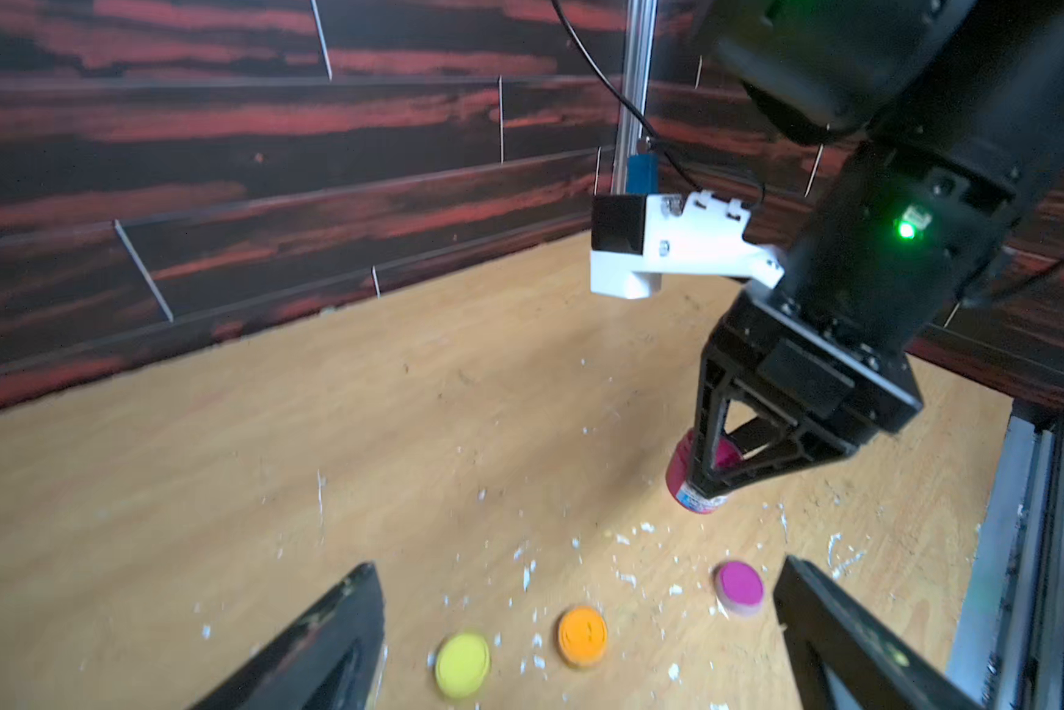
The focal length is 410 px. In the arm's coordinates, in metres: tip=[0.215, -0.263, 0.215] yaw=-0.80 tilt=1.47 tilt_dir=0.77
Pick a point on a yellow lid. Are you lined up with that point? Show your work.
Yellow lid: pixel (462, 663)
Going straight down, the gripper lands: below the image
Gap right in the image ~ -0.060 m
Gap up in the image ~ 0.060 m
Image right, in the arm's axes = (cos(yaw), sin(yaw)) = (cos(-0.80), sin(-0.80)) = (0.697, -0.717)
Image up, in the arm's axes = (-sin(yaw), cos(yaw)) = (0.717, 0.697)
Move = gap right * image right + gap up * image up = -0.060 * (0.697, -0.717) + 0.060 * (0.717, 0.697) = (0.001, 0.085) m
Goal = tip + move = (0.215, -0.263) + (0.001, 0.085) = (0.216, -0.178) m
Distance to move = sqrt(0.001**2 + 0.085**2) = 0.085 m
Lined up (within 0.02 m)? 0.085 >= 0.02, so no
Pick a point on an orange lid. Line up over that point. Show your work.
Orange lid: pixel (582, 636)
Going straight down, the gripper lands: below the image
Gap right in the image ~ 0.013 m
Gap up in the image ~ 0.077 m
Image right, in the arm's axes = (cos(yaw), sin(yaw)) = (cos(-0.80), sin(-0.80)) = (0.697, -0.717)
Image up, in the arm's axes = (-sin(yaw), cos(yaw)) = (0.717, 0.697)
Move = gap right * image right + gap up * image up = 0.013 * (0.697, -0.717) + 0.077 * (0.717, 0.697) = (0.064, 0.044) m
Goal = tip + move = (0.215, -0.263) + (0.064, 0.044) = (0.279, -0.219) m
Distance to move = sqrt(0.064**2 + 0.044**2) = 0.078 m
Lined up before the move (within 0.02 m)? 0.078 >= 0.02, so no
